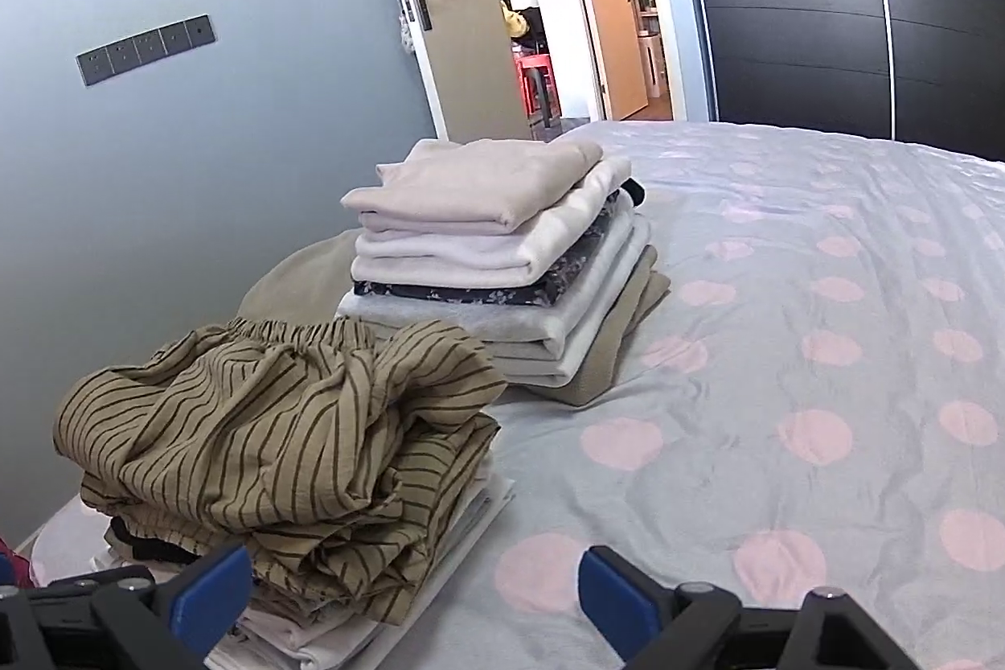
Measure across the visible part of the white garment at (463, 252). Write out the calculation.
Real span ≈ 24.1 cm
Opposite edges: (371, 280), (600, 211)
Span in the image = √((600 - 371)² + (280 - 211)²) = 239 px
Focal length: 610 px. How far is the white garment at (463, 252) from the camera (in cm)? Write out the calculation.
Depth = focal length · real span / span in the image = 610 · 24.1 / 239 = 61.5 cm
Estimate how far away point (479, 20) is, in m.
2.118
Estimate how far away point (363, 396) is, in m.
0.362
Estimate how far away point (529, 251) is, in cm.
49.2
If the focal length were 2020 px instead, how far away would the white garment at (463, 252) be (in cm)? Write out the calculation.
Depth = focal length · real span / span in the image = 2020 · 24.1 / 239 = 203.7 cm
